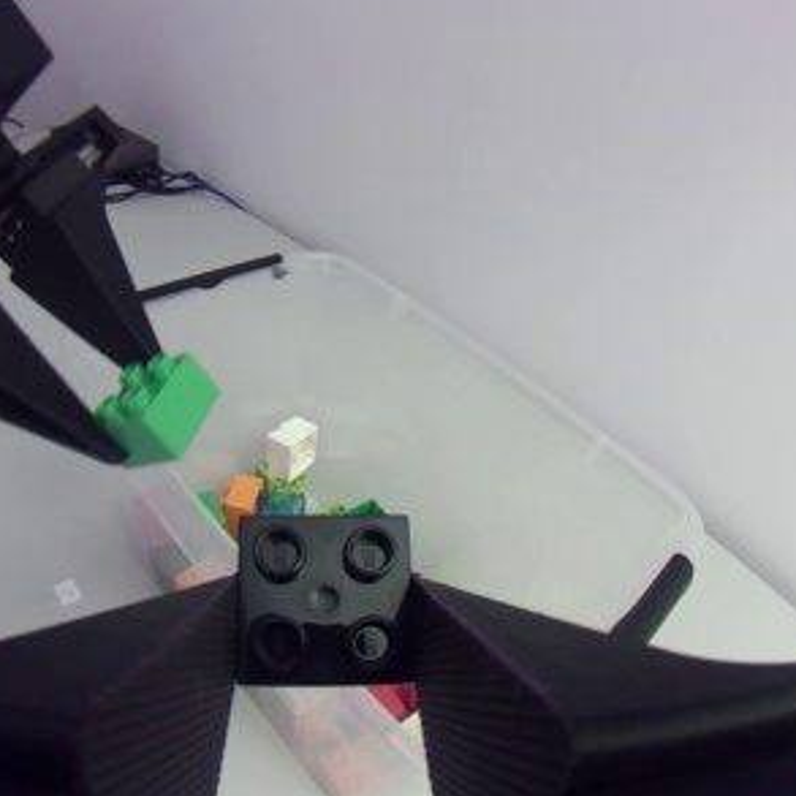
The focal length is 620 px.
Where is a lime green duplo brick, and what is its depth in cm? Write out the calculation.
Pixel: (156, 408)
Endpoints: (115, 436), (209, 376)
Size in pixels = sqrt((209 - 115)^2 + (436 - 376)^2) = 112 px
Real size ≈ 3.7 cm
Depth = focal length * real size / size in pixels = 620 * 3.7 / 112 = 20.5 cm
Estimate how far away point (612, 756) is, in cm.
3.7
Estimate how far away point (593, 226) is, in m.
0.495
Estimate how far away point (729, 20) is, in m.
0.315
